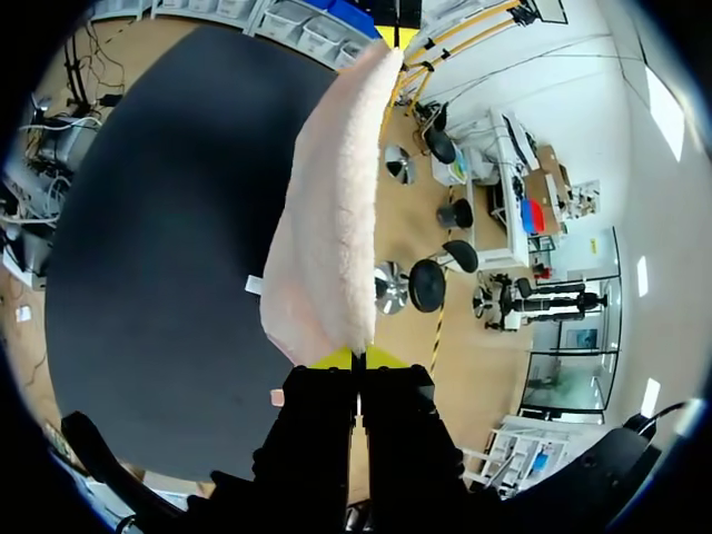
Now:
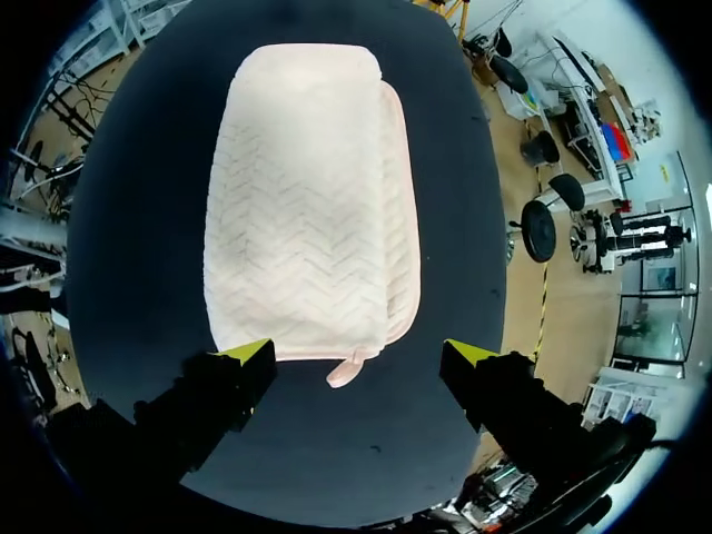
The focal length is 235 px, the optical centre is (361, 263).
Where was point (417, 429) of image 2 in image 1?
[264, 397]
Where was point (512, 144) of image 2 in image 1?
[430, 206]
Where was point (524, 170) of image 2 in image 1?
[435, 231]
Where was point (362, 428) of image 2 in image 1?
[227, 383]
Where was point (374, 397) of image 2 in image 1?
[235, 362]
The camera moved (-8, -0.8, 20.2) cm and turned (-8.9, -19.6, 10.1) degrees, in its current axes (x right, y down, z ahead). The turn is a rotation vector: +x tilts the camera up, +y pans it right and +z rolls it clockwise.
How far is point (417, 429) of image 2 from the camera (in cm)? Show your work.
Match in image 1: (264, 397)
Lens distortion: too large to triangulate
Depth ~ 25.4 cm
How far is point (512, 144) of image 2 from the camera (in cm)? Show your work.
Match in image 1: (430, 206)
Lens distortion: too large to triangulate
Depth ~ 135.1 cm
